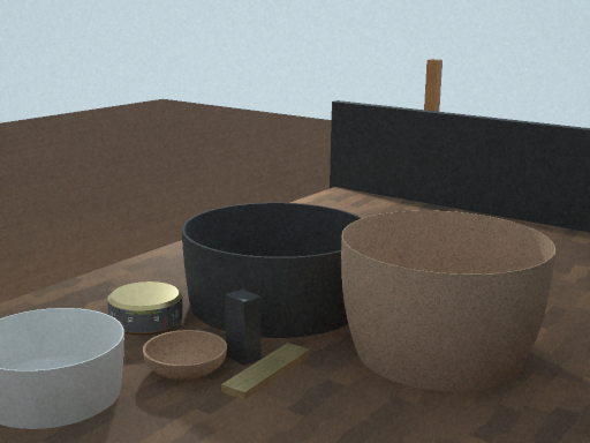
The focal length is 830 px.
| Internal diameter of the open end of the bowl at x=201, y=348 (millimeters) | 80 millimeters |
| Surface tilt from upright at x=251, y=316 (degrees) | 0° |
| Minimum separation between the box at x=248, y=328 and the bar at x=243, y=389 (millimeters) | 10 millimeters |
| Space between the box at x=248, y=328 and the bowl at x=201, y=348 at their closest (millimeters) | 7 millimeters |
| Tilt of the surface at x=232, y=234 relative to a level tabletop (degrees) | 86° |
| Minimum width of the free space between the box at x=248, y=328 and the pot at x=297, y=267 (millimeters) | 30 millimeters |
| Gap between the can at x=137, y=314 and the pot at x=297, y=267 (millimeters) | 11 millimeters |
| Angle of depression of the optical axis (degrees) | 16° |
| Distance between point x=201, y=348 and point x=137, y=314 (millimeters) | 91 millimeters |
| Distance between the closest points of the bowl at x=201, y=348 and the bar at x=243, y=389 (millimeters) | 21 millimeters |
